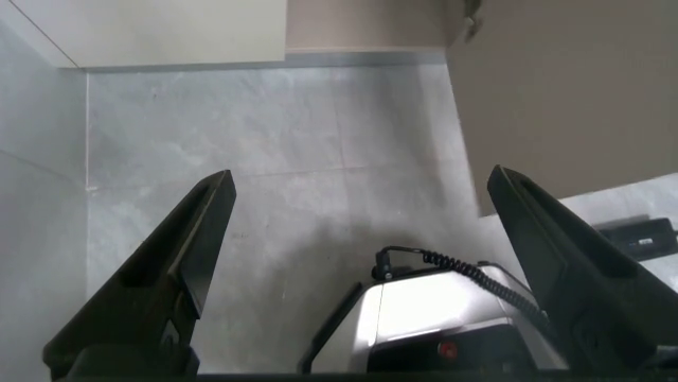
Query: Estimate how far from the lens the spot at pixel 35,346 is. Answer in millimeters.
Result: About 514 mm
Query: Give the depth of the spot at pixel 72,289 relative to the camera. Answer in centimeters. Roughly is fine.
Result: About 62 cm
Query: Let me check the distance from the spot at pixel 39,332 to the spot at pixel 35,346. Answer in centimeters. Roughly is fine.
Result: About 2 cm
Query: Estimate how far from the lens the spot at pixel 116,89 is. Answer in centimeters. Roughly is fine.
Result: About 74 cm
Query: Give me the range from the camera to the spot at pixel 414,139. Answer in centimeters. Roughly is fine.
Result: About 84 cm
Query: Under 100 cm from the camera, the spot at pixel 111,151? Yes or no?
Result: Yes
